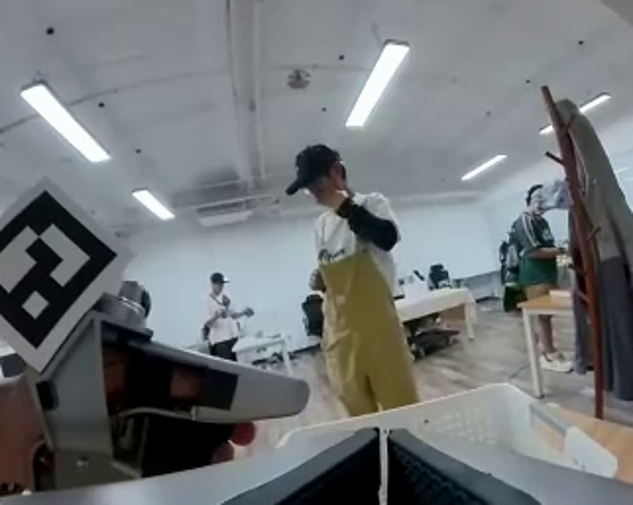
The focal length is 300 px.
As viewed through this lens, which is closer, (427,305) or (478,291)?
(427,305)

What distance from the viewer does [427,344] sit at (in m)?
3.525

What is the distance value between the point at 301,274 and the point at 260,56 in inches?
136.25

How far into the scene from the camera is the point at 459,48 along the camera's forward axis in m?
2.887

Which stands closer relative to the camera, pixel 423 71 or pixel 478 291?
pixel 423 71

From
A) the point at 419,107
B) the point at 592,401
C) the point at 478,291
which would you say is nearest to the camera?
the point at 592,401

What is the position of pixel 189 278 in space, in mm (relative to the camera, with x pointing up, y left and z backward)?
(-418, 2252, -5235)

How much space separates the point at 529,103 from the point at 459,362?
454.6 cm

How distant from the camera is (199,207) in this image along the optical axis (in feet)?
16.716

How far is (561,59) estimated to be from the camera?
287.3 cm

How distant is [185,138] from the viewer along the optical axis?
12.141 feet

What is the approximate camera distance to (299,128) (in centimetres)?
423.8

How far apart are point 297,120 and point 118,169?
8.338 ft

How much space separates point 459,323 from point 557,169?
3372 mm

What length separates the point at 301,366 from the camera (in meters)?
4.298

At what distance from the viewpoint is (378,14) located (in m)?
2.448

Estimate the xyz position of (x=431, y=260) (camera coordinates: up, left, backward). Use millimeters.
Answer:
(-123, -2103, -5179)

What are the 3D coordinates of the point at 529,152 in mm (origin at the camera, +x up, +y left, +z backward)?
(2024, -3899, -4580)

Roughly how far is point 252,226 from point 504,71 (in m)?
4.721

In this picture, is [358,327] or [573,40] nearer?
[358,327]

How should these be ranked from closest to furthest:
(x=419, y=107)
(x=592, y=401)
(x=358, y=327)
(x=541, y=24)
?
(x=358, y=327) → (x=592, y=401) → (x=541, y=24) → (x=419, y=107)

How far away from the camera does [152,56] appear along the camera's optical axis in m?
2.357

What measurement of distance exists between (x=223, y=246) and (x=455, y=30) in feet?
15.513
